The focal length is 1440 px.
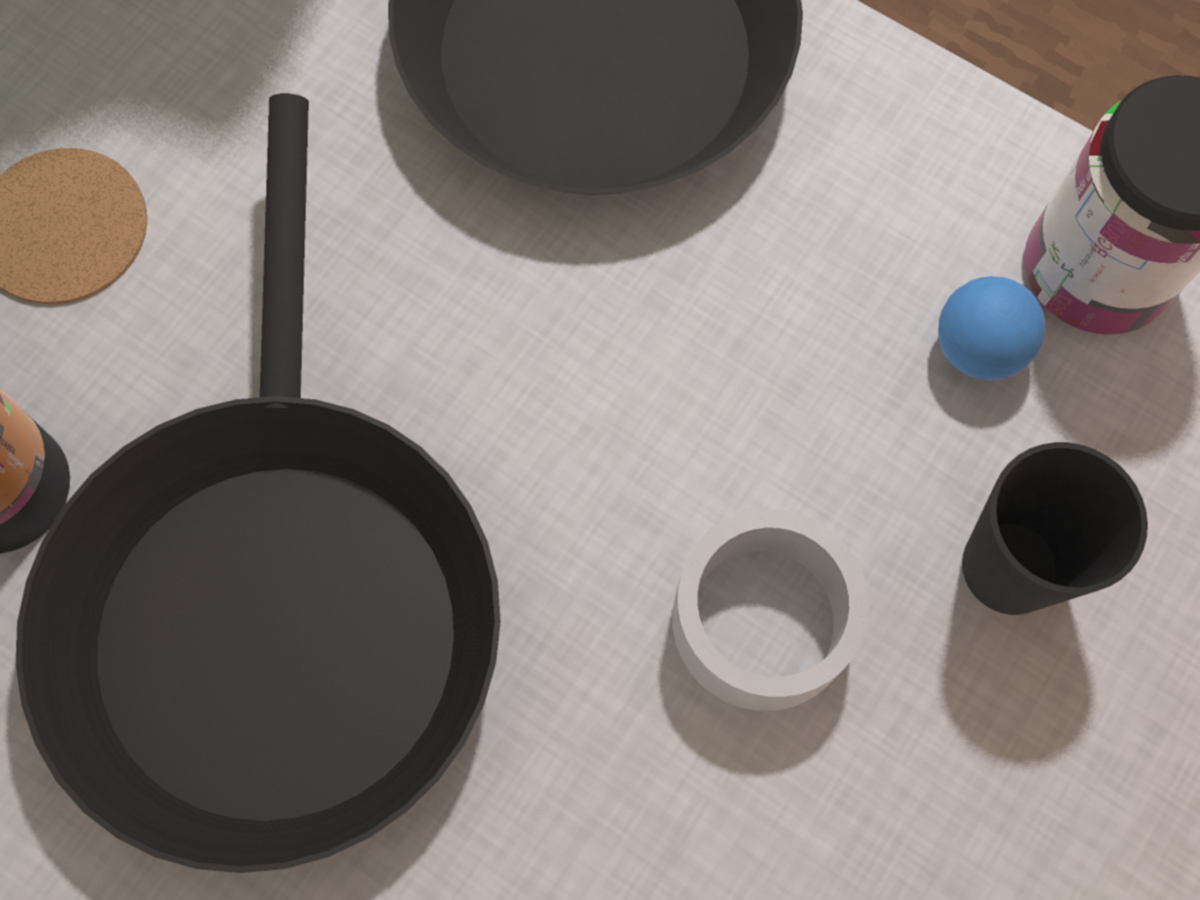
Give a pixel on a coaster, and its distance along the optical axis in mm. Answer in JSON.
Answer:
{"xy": [67, 225], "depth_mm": 831}

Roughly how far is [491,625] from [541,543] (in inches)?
2.83

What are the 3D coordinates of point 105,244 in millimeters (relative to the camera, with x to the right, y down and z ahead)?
(-284, -118, 827)

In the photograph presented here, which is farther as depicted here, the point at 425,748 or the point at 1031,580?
the point at 425,748

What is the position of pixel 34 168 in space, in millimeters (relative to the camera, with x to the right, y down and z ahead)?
(-330, -164, 843)

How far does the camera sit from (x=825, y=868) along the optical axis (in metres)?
0.725

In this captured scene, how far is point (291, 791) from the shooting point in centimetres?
73.1

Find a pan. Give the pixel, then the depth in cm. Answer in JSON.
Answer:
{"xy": [259, 609], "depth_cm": 76.0}

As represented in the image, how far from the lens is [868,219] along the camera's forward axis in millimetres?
842

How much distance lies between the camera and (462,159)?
0.852 m

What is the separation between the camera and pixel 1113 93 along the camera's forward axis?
194.3 cm

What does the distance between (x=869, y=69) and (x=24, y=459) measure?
0.531 meters

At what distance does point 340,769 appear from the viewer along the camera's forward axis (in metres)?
0.734

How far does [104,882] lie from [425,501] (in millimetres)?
248

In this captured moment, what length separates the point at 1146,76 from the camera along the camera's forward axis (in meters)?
1.952

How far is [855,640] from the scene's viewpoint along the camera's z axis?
2.341 ft

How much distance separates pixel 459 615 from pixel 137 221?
0.302m

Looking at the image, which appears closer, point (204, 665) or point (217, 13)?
point (204, 665)
